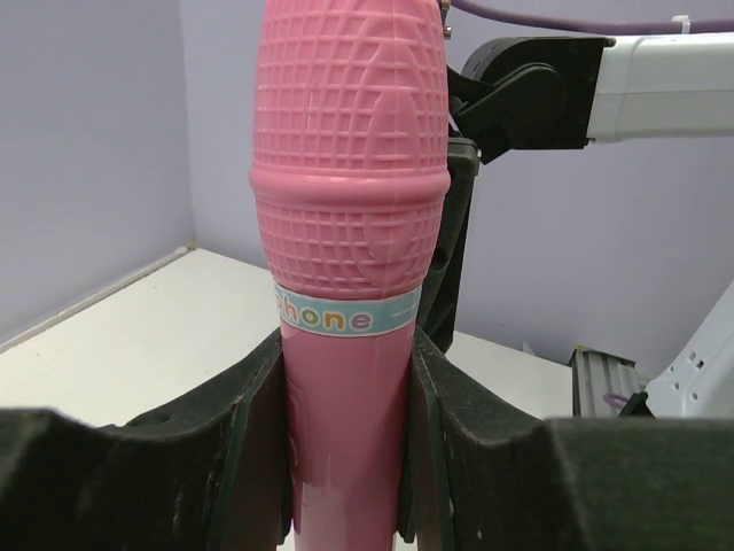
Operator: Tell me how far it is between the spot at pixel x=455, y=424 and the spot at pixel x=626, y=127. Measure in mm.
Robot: About 250 millimetres.
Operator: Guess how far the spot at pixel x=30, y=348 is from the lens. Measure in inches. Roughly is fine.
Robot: About 23 inches.
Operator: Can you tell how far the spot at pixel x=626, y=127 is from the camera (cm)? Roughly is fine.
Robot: About 25 centimetres.
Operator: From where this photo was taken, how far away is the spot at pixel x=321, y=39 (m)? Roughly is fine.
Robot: About 0.07 metres.
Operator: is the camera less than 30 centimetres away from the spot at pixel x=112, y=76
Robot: No.
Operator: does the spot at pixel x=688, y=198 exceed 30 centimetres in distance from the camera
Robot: Yes.
